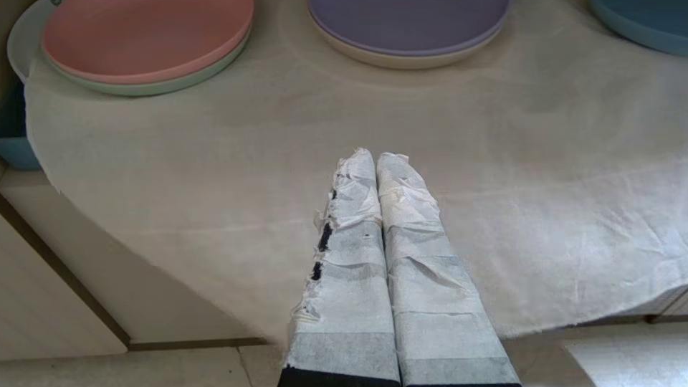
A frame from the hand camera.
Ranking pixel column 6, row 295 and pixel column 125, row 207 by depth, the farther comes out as pixel column 6, row 295.
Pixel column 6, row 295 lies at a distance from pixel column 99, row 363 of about 25 centimetres.
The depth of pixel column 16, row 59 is 43 centimetres.
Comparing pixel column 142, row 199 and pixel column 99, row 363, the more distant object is pixel column 99, row 363.
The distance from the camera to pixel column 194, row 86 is 42 centimetres.
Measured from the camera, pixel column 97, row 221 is 44 centimetres away.
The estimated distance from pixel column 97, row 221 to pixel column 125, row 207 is 4 centimetres.
